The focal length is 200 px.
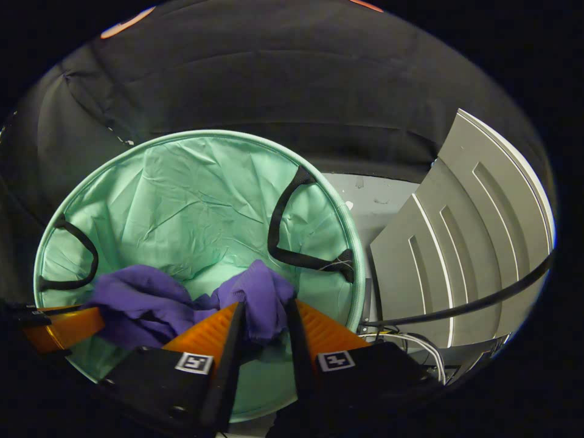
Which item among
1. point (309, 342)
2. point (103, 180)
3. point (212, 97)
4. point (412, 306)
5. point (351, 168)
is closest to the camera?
point (309, 342)

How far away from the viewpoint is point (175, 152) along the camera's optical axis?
0.864 ft

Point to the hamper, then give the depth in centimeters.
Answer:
(187, 194), 33.1 centimeters

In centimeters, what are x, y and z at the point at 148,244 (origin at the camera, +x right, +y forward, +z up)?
(-28.3, 31.1, -5.7)

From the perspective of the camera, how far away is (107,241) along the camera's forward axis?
0.23 meters

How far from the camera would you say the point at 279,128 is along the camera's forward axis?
74.9 centimetres

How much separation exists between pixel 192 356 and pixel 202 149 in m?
0.31

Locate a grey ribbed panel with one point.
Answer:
(467, 243)

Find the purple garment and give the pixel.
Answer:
(261,295)

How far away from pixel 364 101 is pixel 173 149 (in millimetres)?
707

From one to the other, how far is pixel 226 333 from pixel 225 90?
767 mm

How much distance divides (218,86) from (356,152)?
712mm

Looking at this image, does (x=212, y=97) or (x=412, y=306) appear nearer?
(x=412, y=306)

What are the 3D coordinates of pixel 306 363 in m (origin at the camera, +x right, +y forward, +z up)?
(0.010, 0.063, -0.070)

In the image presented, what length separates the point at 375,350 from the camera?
61 mm

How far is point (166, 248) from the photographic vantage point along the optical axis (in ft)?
1.14

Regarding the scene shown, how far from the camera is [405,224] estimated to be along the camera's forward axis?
1.559ft

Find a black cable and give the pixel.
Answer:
(480, 302)

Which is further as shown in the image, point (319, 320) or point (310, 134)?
point (310, 134)

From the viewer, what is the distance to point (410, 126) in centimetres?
68.0

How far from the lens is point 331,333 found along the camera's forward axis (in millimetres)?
90
